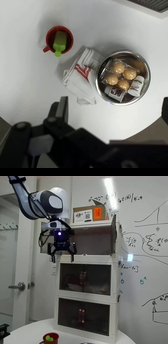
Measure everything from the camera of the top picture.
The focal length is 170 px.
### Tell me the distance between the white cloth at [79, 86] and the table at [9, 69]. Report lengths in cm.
26.7 centimeters.

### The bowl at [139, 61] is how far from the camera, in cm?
60.7 centimeters.

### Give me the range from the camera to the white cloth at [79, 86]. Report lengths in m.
0.652 meters.

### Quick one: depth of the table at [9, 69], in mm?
629 millimeters.

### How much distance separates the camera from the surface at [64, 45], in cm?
54.4 centimeters.

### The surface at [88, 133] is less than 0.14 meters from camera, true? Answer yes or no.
Yes.

